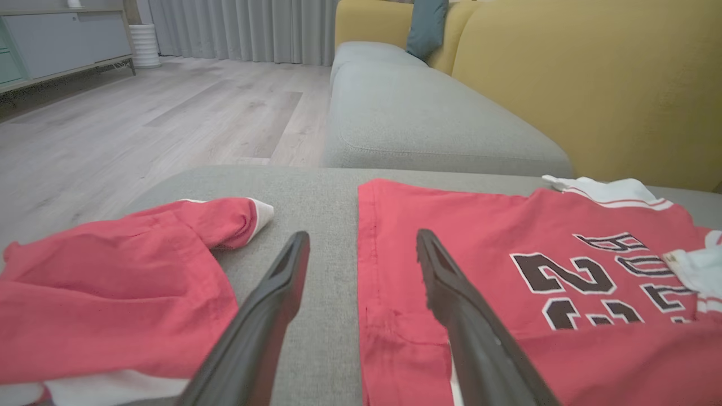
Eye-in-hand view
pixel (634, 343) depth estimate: 16.2 cm.
